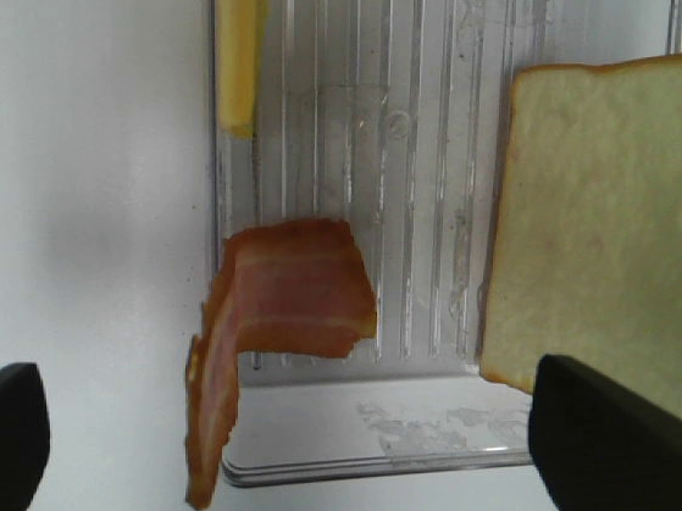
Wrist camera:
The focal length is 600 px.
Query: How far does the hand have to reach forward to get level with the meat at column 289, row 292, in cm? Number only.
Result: 8.5
